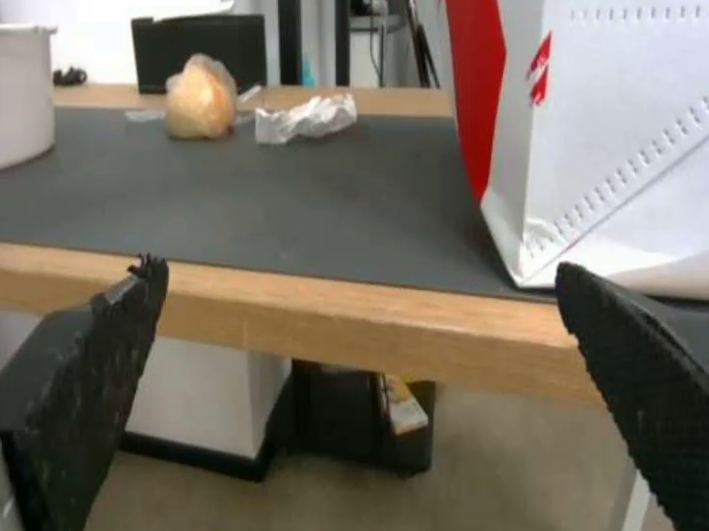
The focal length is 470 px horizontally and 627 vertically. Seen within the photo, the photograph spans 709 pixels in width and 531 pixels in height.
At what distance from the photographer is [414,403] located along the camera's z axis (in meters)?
1.267

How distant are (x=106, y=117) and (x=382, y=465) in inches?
35.15

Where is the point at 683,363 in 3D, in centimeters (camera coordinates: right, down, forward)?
(5.7, 1.3, 8.4)

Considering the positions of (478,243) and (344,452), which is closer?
(478,243)

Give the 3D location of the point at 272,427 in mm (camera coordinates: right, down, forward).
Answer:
(-228, 333, 1262)

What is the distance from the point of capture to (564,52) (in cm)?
21.0

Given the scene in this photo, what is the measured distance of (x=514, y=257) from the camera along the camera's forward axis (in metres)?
0.234

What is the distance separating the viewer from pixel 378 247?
0.914ft

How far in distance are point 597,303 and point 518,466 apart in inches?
49.59

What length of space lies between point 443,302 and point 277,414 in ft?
3.740

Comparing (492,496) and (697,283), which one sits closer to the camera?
(697,283)

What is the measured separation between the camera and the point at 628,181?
8.33 inches

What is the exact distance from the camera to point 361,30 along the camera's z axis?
7.151 ft

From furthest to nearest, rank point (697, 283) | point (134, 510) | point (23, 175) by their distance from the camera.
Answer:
point (134, 510) → point (23, 175) → point (697, 283)

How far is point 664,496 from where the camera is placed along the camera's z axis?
8.8 centimetres

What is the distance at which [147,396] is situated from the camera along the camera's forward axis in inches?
48.61

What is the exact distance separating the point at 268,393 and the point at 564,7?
1.152m

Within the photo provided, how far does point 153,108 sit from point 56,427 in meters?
0.706

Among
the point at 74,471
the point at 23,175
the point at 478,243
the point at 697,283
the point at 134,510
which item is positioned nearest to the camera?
the point at 74,471

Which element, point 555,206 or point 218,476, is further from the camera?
point 218,476

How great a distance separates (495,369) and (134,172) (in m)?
0.336

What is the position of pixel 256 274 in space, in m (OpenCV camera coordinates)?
(-0.055, 0.004, 0.253)

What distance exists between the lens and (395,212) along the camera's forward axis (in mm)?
327
